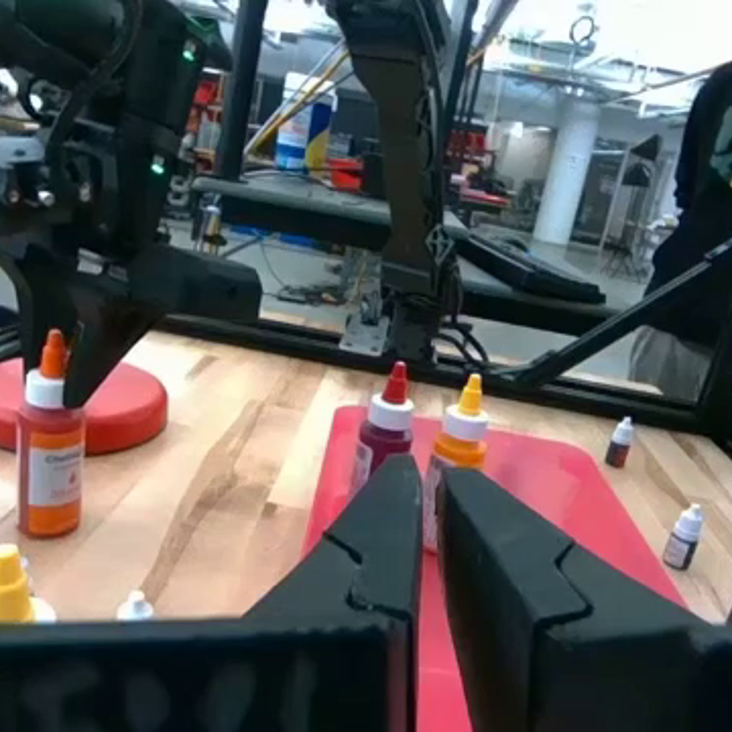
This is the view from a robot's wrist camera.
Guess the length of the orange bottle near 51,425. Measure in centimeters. 11.8 centimeters
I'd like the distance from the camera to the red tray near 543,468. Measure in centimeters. 51.1 centimeters
